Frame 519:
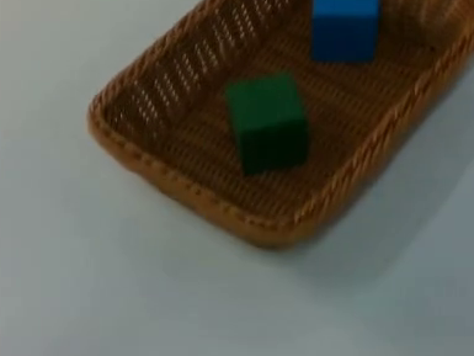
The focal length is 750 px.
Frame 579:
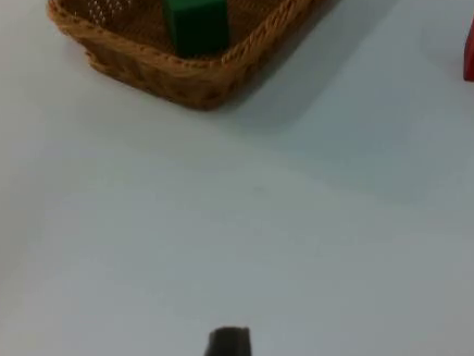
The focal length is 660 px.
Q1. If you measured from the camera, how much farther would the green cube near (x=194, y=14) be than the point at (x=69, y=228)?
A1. ~3.5in

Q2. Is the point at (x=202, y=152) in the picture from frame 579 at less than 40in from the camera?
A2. yep

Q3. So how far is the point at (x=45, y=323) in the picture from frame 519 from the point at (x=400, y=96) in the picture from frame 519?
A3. ~12.7in

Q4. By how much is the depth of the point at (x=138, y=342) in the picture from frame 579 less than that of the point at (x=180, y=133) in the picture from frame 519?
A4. 6.5in

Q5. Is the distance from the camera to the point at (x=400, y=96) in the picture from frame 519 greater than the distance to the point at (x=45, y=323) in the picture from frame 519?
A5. yep

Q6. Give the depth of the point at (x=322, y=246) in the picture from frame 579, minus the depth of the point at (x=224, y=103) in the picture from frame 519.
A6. -5.2in

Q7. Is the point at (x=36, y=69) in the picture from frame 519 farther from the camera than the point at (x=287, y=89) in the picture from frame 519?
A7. yep

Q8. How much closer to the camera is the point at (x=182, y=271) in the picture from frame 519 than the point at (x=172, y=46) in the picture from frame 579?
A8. 3.7in

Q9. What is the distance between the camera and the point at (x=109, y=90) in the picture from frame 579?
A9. ~23.6in

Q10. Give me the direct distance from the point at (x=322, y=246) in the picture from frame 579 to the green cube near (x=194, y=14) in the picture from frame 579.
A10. ~9.4in

